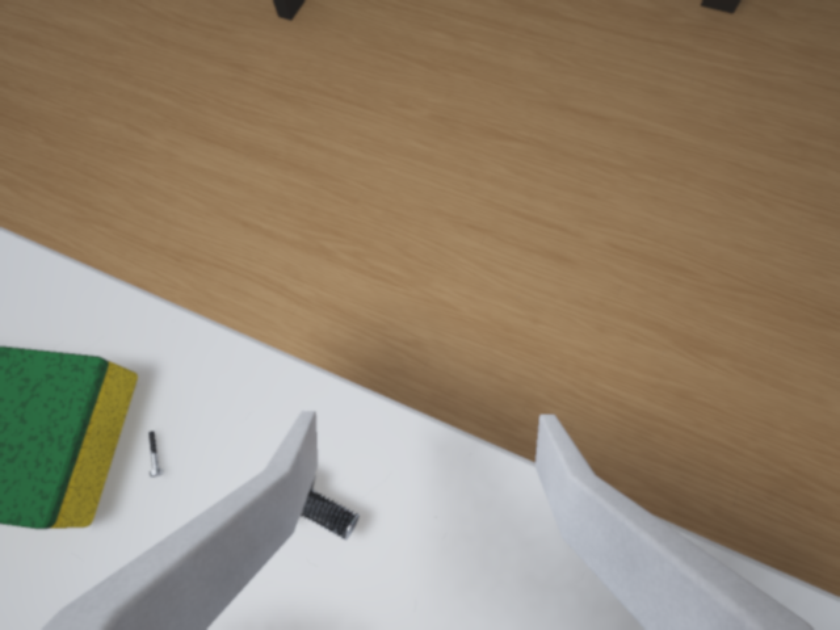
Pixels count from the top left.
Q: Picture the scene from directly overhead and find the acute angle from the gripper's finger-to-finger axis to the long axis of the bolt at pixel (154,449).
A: 72 deg
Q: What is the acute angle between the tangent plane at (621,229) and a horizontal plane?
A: 0 deg
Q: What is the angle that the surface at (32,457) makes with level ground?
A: 0 deg
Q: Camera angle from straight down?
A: 21 deg
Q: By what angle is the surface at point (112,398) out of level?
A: 90 deg
